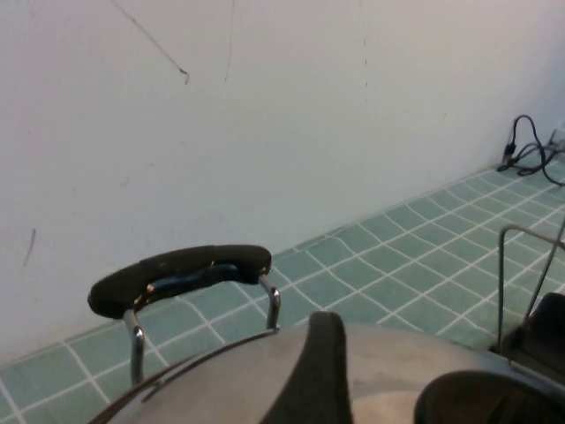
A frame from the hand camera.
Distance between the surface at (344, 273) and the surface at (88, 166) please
approximately 30.8 cm
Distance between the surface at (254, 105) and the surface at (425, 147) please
approximately 35.6 cm
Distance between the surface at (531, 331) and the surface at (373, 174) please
approximately 26.4 cm
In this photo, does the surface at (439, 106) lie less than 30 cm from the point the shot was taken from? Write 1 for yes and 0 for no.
0
